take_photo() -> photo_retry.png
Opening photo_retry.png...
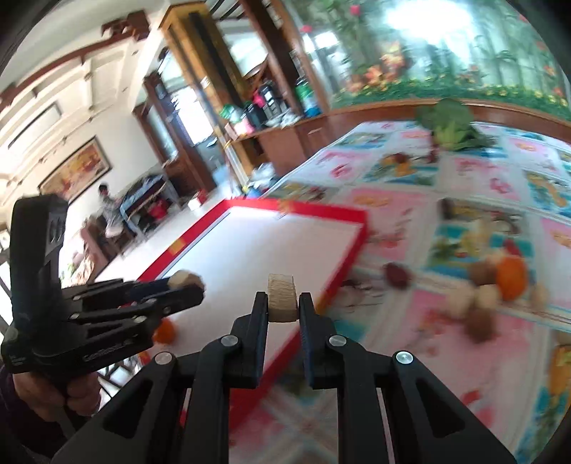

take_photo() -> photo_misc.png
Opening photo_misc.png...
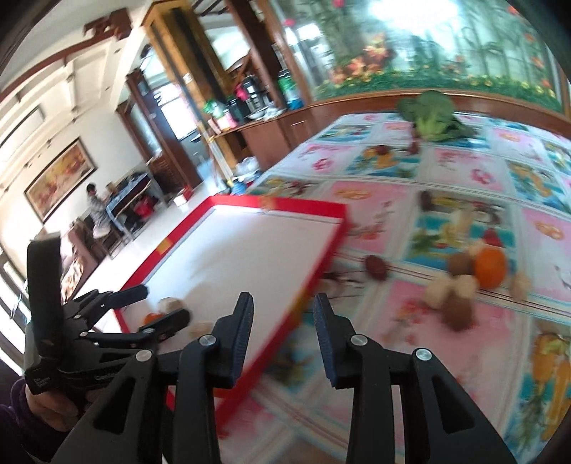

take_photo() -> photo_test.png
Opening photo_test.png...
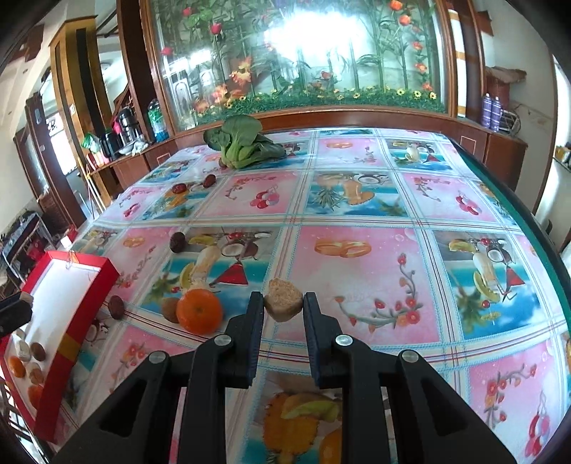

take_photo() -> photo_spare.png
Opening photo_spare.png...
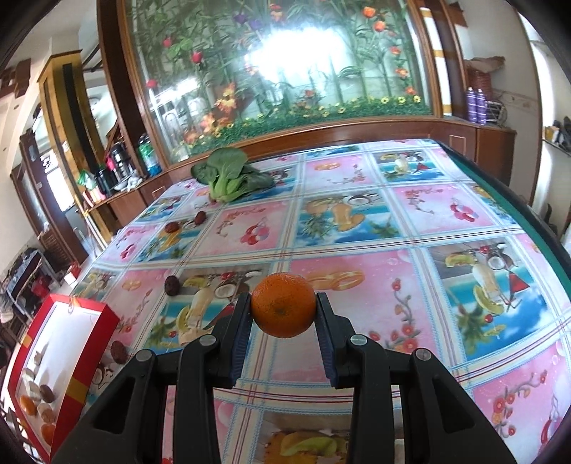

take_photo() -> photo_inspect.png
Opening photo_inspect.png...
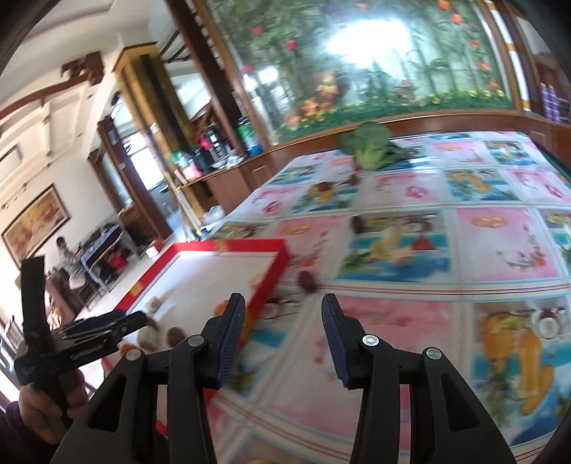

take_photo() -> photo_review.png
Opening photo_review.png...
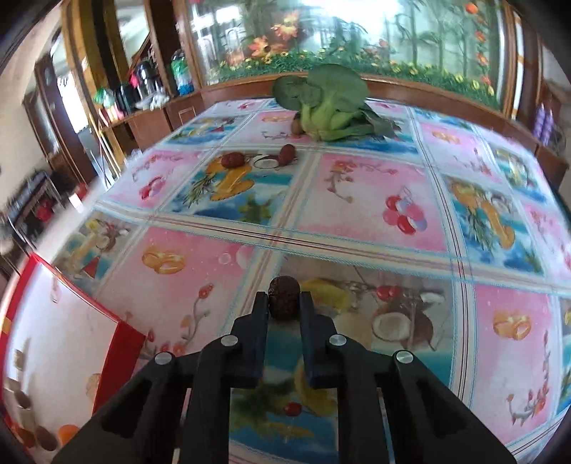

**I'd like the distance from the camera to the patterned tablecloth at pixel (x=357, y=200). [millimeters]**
182 millimetres.

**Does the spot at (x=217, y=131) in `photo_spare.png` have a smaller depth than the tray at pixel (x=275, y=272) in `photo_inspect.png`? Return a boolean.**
False

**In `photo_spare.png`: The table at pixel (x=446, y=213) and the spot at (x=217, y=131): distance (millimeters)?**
1300 millimetres.

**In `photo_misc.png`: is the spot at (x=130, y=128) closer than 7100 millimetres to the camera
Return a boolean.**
True

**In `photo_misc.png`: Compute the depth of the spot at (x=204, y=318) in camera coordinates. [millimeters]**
214 millimetres.

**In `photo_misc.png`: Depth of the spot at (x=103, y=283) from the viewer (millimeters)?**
2324 millimetres.

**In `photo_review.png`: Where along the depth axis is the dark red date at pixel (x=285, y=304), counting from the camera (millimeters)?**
117 millimetres.

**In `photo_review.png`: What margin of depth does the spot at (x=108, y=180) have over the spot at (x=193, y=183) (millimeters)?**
1392 millimetres.

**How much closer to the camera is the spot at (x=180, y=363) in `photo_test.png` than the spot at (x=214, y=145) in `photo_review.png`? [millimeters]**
228 millimetres.

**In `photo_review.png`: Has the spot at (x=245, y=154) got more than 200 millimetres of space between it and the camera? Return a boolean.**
True

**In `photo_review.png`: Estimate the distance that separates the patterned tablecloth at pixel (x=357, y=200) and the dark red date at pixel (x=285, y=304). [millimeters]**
115 millimetres.

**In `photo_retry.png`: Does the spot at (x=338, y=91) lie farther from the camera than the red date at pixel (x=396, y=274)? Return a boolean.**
True

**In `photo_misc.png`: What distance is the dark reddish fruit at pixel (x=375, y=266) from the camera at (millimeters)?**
180 millimetres.

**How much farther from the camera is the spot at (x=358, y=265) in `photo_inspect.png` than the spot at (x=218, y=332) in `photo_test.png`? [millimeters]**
75 millimetres.

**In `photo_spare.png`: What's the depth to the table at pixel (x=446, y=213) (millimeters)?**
226 millimetres.

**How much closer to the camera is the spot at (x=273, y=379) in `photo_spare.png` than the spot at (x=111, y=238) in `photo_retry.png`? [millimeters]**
2783 millimetres.

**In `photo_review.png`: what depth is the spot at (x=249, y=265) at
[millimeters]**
152 millimetres.

